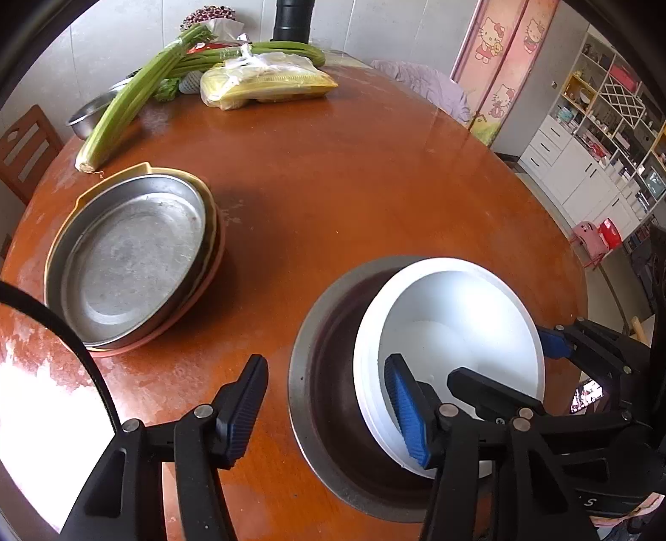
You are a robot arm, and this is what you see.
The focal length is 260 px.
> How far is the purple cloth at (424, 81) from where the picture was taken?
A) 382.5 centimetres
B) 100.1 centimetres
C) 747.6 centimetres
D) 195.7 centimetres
B
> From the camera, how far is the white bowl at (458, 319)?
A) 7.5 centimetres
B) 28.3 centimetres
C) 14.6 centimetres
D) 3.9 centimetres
C
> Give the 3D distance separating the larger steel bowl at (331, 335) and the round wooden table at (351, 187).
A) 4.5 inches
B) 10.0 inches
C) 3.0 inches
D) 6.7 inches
D
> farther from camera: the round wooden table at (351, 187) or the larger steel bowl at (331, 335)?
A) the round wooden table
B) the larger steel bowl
A
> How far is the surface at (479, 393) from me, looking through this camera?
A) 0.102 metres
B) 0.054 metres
A
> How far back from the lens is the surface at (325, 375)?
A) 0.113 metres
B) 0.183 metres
A
